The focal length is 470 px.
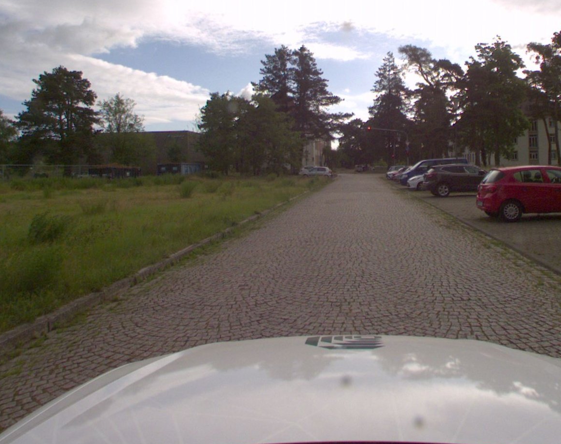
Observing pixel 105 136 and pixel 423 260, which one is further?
pixel 105 136

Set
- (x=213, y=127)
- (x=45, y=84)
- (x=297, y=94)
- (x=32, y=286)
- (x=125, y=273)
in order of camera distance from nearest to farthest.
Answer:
(x=32, y=286), (x=125, y=273), (x=213, y=127), (x=297, y=94), (x=45, y=84)

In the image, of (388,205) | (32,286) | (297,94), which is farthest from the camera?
(297,94)

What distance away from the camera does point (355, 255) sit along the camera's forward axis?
26.4 feet

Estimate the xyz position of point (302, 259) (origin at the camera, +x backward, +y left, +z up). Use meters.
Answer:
(-8.10, -0.43, -0.60)

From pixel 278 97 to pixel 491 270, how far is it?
234 ft

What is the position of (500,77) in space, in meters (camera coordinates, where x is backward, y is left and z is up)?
(-59.63, -30.61, 19.48)

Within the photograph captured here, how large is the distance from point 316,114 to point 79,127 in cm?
3983

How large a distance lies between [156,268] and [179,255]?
3.51 ft

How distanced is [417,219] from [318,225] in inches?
119

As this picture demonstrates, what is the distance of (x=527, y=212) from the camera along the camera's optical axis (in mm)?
11792

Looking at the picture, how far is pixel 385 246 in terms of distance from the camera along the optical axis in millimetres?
8728

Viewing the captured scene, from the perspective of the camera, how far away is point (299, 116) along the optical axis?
71727 millimetres

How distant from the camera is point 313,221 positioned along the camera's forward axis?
44.6 feet

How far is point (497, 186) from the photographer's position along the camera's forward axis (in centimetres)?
1190

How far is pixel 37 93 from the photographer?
77.5 metres

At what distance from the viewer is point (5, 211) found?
62.0 ft

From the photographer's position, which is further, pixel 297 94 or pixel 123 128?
pixel 123 128

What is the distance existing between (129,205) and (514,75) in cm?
5627

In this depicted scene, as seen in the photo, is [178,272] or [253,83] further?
[253,83]

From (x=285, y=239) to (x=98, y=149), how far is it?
3089 inches

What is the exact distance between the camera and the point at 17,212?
18.4 m

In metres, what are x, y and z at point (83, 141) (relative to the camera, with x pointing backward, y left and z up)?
(-81.85, 32.28, 13.62)
